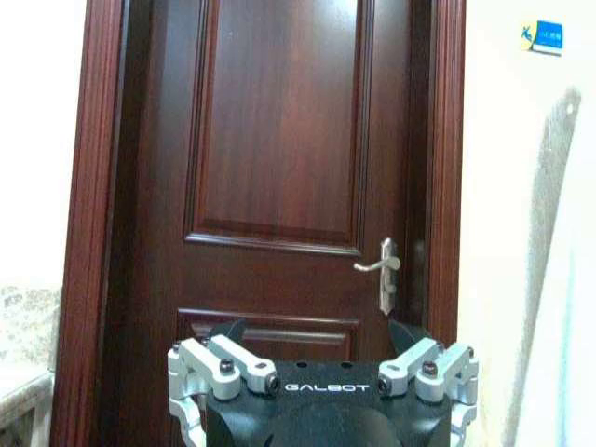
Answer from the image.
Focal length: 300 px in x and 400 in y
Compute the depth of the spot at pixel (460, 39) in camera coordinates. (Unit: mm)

around 722 millimetres

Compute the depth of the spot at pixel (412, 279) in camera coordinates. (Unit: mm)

around 754 millimetres

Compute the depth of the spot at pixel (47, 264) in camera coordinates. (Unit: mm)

around 600 millimetres

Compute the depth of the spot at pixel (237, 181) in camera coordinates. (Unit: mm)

around 755 millimetres

